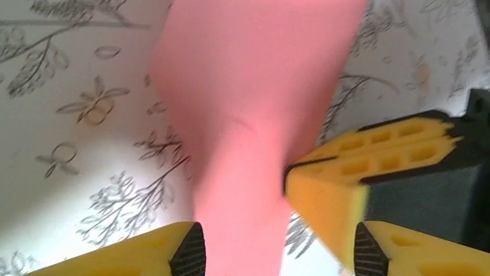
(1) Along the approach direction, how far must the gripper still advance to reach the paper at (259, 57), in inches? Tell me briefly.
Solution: 2.5 inches more.
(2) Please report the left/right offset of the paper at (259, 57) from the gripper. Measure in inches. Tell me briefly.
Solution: Looks like 0.3 inches left.
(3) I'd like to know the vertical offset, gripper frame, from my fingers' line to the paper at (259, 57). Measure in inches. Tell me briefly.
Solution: Approximately 0.9 inches up.
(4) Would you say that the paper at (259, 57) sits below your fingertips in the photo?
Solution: No.
